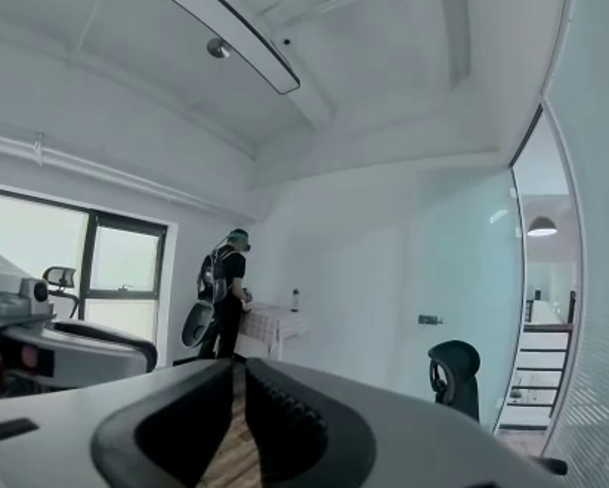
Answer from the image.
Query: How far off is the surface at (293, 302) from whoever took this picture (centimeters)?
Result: Somewhere near 252.9 centimeters.
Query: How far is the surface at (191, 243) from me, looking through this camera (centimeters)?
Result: Looks like 247.8 centimeters.
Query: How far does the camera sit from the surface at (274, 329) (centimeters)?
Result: It's roughly 195.2 centimeters from the lens.
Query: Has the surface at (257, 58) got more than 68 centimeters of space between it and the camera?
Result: Yep
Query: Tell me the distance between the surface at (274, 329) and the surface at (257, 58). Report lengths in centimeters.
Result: ~222.0 centimeters
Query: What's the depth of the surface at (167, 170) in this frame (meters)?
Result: Close to 2.083 meters.
